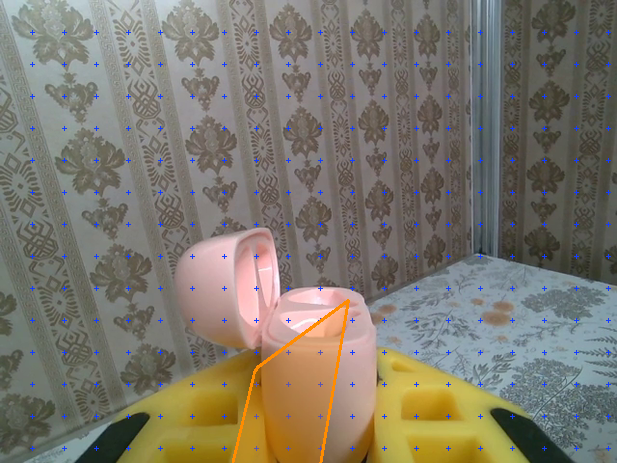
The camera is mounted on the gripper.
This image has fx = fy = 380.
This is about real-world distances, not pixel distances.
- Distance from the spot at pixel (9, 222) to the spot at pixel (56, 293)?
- 9.1 cm.
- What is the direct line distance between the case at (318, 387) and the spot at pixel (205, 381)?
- 2.7 cm.
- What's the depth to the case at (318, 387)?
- 5.7 cm.
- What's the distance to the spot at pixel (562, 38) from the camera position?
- 63.1 cm.
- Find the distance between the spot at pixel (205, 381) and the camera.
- 7.2 cm.
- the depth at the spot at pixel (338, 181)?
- 61.2 cm.
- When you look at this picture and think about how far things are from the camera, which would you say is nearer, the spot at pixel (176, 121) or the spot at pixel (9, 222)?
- The spot at pixel (9, 222).
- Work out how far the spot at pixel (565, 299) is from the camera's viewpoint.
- 57.3 cm.
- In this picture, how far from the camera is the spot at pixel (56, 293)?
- 42.2 cm.
